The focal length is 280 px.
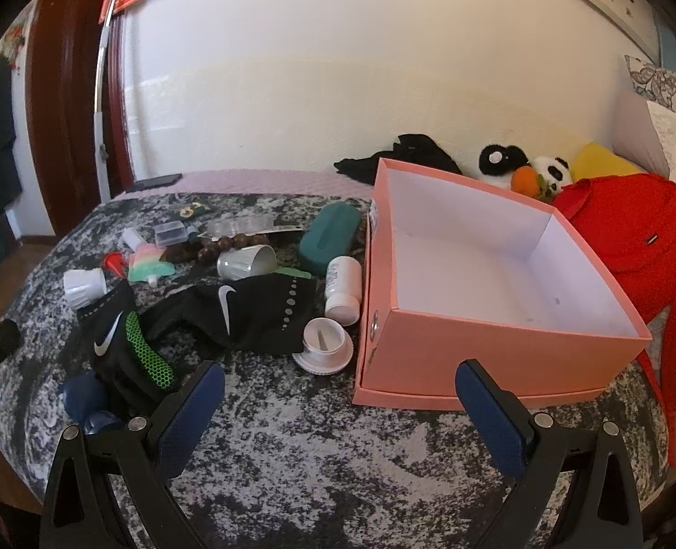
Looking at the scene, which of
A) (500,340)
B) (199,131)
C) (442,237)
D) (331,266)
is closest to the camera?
(500,340)

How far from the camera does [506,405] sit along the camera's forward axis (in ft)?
0.228

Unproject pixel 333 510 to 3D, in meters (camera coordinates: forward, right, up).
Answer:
(0.165, -0.004, -0.189)

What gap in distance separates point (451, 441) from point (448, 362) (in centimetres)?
10.2

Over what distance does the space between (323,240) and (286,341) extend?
17.3cm

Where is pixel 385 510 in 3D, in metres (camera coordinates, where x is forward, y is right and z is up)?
(0.167, 0.039, -0.193)

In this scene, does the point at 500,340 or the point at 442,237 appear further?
the point at 442,237

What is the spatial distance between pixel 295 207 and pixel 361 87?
0.401m

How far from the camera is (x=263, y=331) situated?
10.82 inches

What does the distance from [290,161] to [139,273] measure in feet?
1.879

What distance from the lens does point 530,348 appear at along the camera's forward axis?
0.556 ft

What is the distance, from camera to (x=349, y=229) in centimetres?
42.9

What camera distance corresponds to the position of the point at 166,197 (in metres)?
0.559

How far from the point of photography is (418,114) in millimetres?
649

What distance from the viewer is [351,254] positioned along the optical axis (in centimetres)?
42.9

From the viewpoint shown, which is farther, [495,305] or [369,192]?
[369,192]

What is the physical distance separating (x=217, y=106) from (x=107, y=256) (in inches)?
22.80

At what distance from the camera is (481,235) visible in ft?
1.488

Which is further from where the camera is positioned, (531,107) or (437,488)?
(531,107)

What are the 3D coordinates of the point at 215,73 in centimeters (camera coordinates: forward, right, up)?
(60.7, -36.1, 59.6)

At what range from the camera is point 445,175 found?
1.294ft

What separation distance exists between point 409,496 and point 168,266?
16.08 inches

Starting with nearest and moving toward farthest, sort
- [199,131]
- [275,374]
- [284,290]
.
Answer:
1. [275,374]
2. [284,290]
3. [199,131]
